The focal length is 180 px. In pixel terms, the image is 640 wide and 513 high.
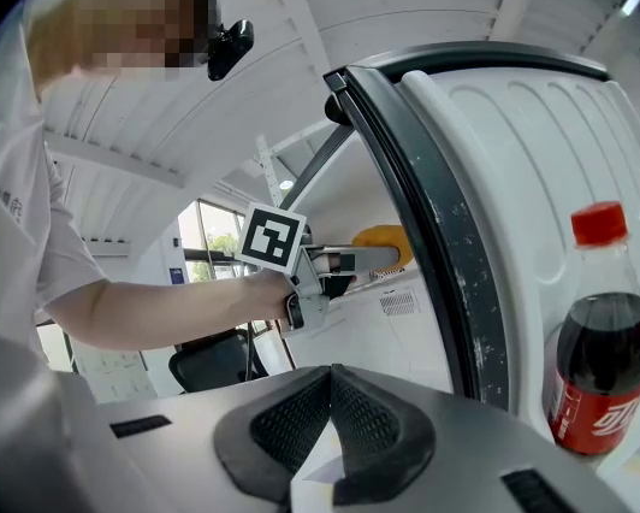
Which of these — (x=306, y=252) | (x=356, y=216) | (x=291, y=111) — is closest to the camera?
(x=306, y=252)

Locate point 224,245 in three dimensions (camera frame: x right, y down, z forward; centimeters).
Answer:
(-272.2, -35.9, 491.4)

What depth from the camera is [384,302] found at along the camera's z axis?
415mm

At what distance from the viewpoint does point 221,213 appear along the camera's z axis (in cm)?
521.2

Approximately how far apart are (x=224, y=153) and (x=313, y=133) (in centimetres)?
137.2

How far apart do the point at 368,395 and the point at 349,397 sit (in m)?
0.02

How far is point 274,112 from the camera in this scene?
1.51m

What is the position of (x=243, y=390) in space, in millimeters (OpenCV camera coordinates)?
(-34, 57, 64)

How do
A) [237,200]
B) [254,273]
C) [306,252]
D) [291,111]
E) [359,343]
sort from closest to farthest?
[306,252], [254,273], [359,343], [291,111], [237,200]

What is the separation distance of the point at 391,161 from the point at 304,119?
6.308ft

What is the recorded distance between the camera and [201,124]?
138.7 centimetres

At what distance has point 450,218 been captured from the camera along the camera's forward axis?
7.9cm

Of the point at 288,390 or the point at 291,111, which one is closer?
the point at 288,390

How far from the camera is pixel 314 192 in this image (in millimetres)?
244

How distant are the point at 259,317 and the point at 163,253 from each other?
406.1cm

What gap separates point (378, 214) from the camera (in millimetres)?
383

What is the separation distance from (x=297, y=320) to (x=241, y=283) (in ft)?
0.28

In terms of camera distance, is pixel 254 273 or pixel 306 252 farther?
pixel 254 273

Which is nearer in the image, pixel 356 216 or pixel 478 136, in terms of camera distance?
pixel 478 136

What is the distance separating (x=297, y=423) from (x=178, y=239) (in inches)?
178.41

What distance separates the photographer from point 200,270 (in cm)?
391.1

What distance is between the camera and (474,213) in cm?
7.4

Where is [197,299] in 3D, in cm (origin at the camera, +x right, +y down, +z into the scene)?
(-14.6, 4.8, 19.2)
